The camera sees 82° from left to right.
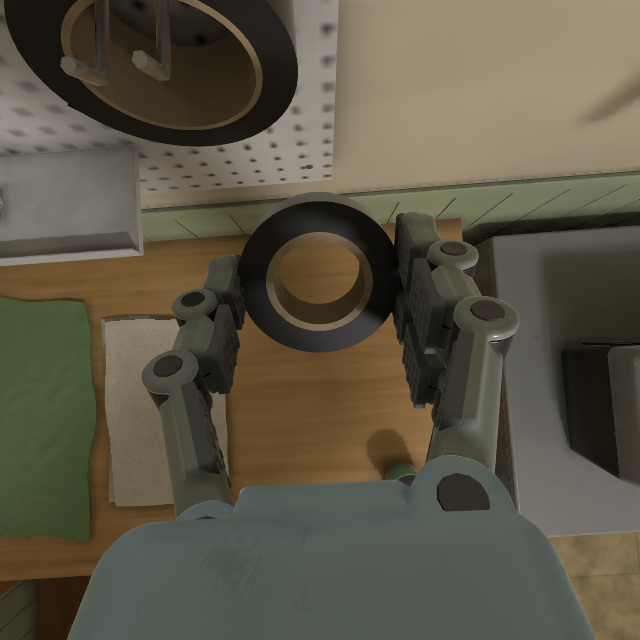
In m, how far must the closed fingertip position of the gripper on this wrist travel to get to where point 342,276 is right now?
0.552

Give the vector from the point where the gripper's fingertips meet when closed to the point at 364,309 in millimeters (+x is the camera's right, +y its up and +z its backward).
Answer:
(18, -12, 0)

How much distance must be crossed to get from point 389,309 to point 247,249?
2.34 inches

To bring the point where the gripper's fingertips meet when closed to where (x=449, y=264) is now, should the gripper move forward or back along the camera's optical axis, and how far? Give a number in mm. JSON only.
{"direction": "back", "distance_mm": 38}

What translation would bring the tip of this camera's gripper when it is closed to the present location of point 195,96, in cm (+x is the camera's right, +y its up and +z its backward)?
(-7.0, 10.9, -6.0)

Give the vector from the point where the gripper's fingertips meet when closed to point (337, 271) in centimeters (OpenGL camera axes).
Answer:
(3.3, 7.5, -54.6)

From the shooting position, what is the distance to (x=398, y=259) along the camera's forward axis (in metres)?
0.135

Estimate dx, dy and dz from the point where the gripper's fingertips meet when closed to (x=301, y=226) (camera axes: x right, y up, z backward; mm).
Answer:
(-6, 17, 16)

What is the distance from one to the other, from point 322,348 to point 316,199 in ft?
0.197

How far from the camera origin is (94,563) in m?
0.680

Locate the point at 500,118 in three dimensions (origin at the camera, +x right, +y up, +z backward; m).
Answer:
(0.181, 0.203, -0.368)

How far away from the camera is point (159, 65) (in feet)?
0.395

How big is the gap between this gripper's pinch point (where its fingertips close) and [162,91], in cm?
15.0

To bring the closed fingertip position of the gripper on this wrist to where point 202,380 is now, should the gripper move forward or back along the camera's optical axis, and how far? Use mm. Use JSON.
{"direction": "back", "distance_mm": 40}

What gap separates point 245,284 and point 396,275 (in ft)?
0.189

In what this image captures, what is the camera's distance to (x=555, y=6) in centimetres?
23.9

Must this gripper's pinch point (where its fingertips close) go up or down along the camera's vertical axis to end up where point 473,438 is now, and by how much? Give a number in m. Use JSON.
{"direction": "down", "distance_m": 0.038}

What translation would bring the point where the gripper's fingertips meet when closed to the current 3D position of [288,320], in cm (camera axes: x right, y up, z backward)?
(-1.2, -1.6, -0.2)

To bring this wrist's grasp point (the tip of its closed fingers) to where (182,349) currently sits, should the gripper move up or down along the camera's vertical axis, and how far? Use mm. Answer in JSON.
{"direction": "down", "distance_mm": 25}

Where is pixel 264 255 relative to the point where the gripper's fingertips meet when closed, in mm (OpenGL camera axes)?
(-20, 7, 11)
